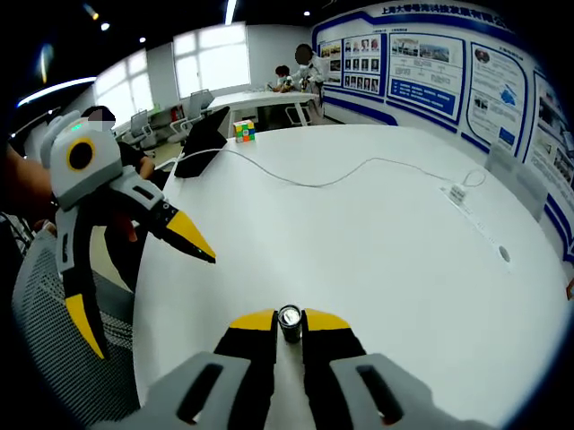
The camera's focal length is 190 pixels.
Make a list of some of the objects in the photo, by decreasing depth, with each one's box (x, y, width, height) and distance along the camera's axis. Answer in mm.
1. gray mesh chair: [200, 90, 14, 23]; 2576 mm
2. gray mesh chair: [168, 91, 36, 51]; 2102 mm
3. white table: [208, 91, 110, 46]; 1562 mm
4. rubik's cube: [233, 120, 23, 22]; 508 mm

